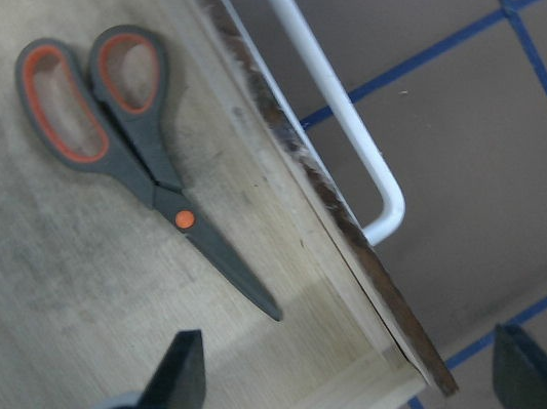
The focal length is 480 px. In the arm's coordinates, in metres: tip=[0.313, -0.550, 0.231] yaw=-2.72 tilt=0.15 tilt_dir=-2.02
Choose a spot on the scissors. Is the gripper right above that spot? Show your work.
Scissors: pixel (115, 119)
Going straight down, the gripper lands at: (309, 263)
Offset right in the image ≈ -0.102 m
Offset up in the image ≈ 0.084 m
Image right, in the arm's axes = (cos(yaw), sin(yaw)) = (cos(-2.72), sin(-2.72)) = (-0.912, -0.409)
Image up, in the arm's axes = (-sin(yaw), cos(yaw)) = (0.409, -0.912)
Move = offset right · image right + offset up · image up = -0.102 · (-0.912, -0.409) + 0.084 · (0.409, -0.912) = (0.127, -0.035) m
New position = tip + move = (0.313, -0.550) + (0.127, -0.035) = (0.440, -0.585) m
Distance to move = √(0.127² + (-0.035)²) = 0.132 m
Lined up (within 0.02 m)? 0.132 ≥ 0.02, so no
